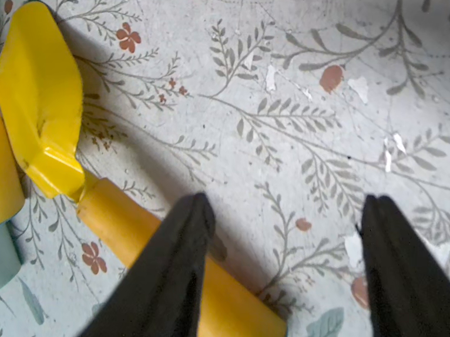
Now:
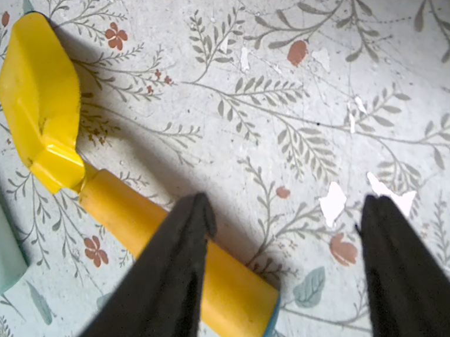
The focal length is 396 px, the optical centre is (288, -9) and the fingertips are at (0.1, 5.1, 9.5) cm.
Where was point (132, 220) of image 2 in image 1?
[133, 237]
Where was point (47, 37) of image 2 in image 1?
[50, 30]
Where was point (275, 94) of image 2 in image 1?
[302, 119]
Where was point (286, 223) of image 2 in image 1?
[304, 258]
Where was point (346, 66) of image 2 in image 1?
[387, 99]
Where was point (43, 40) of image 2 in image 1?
[45, 34]
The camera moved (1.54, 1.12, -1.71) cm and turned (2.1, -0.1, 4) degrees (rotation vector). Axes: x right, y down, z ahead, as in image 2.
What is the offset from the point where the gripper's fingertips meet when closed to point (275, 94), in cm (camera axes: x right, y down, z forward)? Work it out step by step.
In image 1: (302, 119)
Lens distortion: small
With the camera's turn undone = (302, 119) rotated by (-2.1, 0.1, -4) degrees = (312, 134)
Shift in y = 134 - 94 = 40 px
Pixels from centre = 134 - (-9) = 143 px
Depth = (focal length * move down - pixels from centre * move ahead) / shift = (396 * 1.12 - 143 * (-1.71)) / 40 = (443.52 - (-244.53)) / 40 = 688.05 / 40 = 17.2 cm
Right of the camera: about -0.6 cm
Down from the camera: about 4.2 cm
Offset = (right, down, depth) - fingertips = (-0.6, 4.2, 17.2) - (0.1, 5.1, 9.5) = (-0.7, -0.9, 7.7) cm
Between the fingers? no
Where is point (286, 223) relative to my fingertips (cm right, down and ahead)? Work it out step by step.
In image 1: (304, 258)
Lens distortion: small
With the camera's turn undone = (304, 258) rotated by (-2.1, 0.1, -4) degrees = (325, 278)
Shift in y = 278 - 223 = 55 px
Pixels from centre = 278 - (-9) = 287 px
Depth = (focal length * move down - pixels from centre * move ahead) / shift = (396 * 1.12 - 287 * (-1.71)) / 55 = (443.52 - (-490.77)) / 55 = 934.29 / 55 = 17.0 cm
Right of the camera: about -0.1 cm
Down from the camera: about 9.3 cm
Offset = (right, down, depth) - fingertips = (-0.1, 9.3, 17.0) - (0.1, 5.1, 9.5) = (-0.2, 4.2, 7.5) cm
Between the fingers? no
